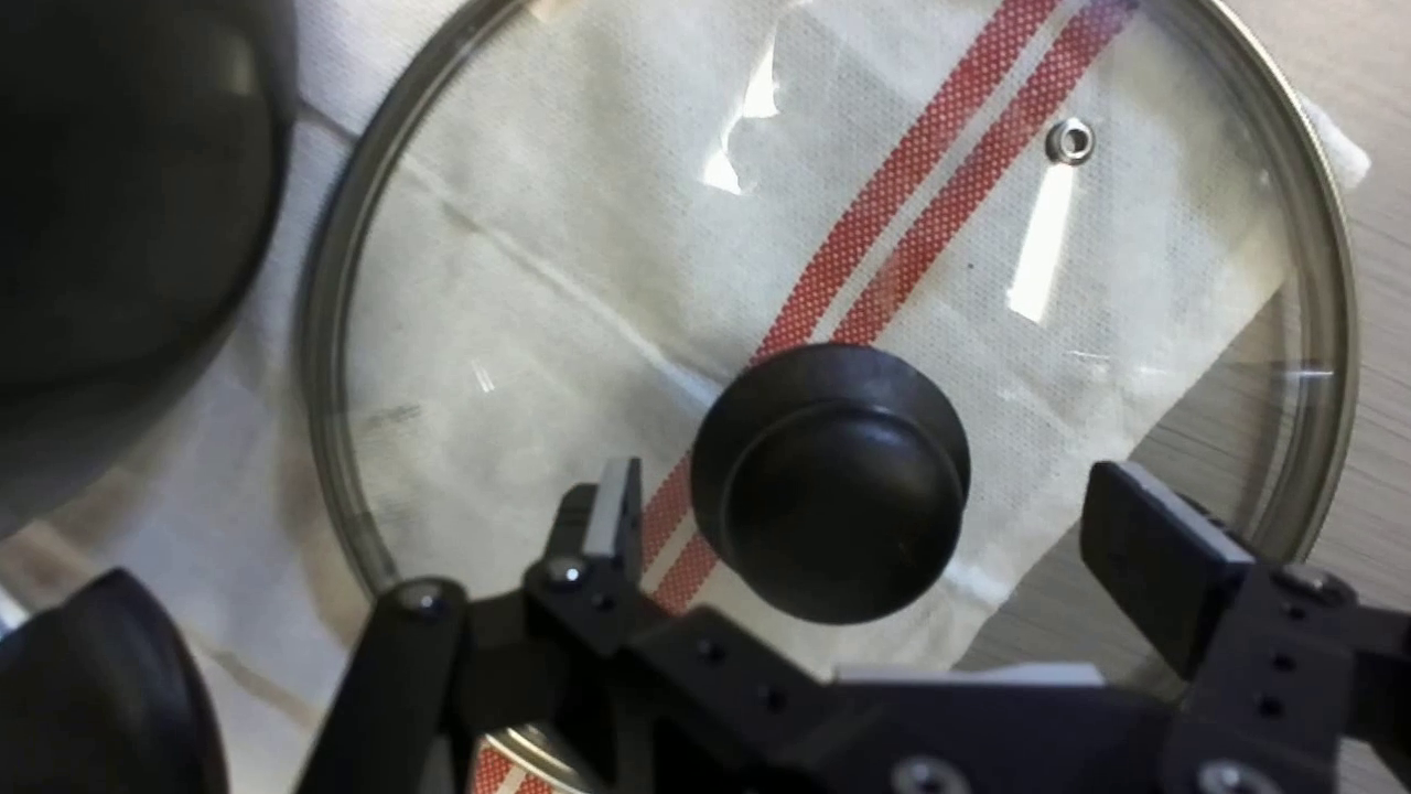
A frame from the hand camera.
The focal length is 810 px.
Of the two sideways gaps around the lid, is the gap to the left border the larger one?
yes

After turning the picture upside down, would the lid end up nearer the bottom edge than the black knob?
yes

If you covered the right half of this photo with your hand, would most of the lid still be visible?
no

